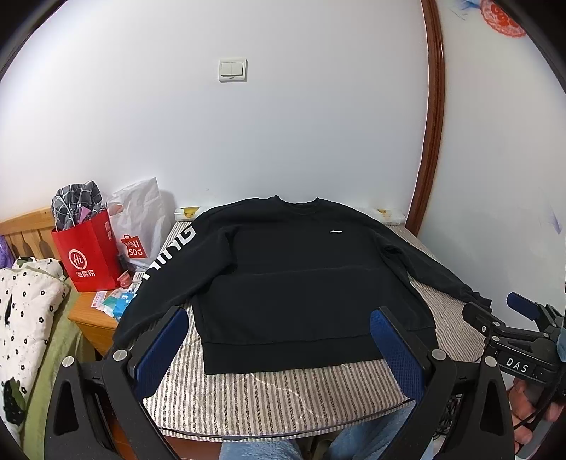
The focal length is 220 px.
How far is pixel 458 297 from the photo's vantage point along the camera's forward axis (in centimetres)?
44.4

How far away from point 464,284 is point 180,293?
0.763m

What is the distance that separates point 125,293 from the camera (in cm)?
53.0

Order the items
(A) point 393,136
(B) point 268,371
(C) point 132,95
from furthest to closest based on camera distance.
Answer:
(A) point 393,136 > (C) point 132,95 > (B) point 268,371

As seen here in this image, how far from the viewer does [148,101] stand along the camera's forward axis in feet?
1.670

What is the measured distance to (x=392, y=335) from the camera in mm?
81

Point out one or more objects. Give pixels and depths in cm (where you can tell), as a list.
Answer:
- wooden nightstand (92, 318)
- white shopping bag (142, 226): 60.8 cm
- red paper bag (88, 255)

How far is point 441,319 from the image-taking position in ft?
1.290

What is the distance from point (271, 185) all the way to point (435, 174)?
700 millimetres

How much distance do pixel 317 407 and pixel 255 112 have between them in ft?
2.514

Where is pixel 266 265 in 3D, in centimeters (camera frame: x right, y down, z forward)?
(-3.2, 4.7, 51.7)

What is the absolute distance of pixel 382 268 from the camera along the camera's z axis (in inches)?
20.55

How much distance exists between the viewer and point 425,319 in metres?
0.371

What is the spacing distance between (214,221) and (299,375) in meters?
0.497

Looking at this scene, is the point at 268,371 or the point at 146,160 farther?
the point at 146,160

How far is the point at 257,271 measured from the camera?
0.493m

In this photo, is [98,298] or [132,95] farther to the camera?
[98,298]

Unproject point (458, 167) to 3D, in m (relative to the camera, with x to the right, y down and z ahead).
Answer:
(0.685, -0.299, 0.587)
